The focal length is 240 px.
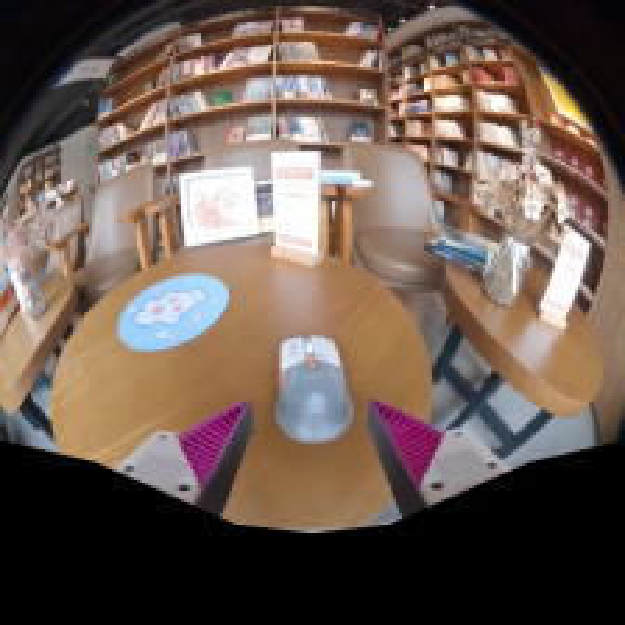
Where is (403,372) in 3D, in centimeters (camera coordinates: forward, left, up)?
(26.4, -10.5, -7.1)

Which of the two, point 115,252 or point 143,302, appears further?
point 115,252

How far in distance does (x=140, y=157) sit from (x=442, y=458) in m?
2.482

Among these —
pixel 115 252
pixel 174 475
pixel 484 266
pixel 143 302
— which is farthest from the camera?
pixel 115 252

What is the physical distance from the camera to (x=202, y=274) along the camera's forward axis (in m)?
0.435

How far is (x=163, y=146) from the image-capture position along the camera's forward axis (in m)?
1.349

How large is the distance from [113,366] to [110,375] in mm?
16

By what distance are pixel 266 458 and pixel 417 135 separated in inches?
146.78

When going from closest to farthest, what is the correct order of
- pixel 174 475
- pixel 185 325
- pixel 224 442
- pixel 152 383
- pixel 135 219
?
1. pixel 174 475
2. pixel 224 442
3. pixel 152 383
4. pixel 185 325
5. pixel 135 219

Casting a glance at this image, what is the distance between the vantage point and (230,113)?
1.417 m

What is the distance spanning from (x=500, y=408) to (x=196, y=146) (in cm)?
267.3

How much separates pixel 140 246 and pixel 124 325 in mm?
592

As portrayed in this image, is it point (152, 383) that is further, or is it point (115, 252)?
point (115, 252)

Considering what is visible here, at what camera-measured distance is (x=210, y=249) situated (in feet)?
1.751

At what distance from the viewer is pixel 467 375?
0.886 m

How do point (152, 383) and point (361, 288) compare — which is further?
point (361, 288)

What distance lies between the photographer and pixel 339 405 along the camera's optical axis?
0.655 feet

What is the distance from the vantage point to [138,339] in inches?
11.35

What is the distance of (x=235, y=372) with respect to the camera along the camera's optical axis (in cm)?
26.0

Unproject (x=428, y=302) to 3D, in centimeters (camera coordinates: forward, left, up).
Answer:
(142.2, -72.8, 5.6)

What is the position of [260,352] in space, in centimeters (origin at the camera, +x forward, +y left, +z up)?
(28.5, 6.2, -4.9)

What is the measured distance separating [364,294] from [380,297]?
28 millimetres

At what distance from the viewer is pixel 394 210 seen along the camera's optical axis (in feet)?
3.306
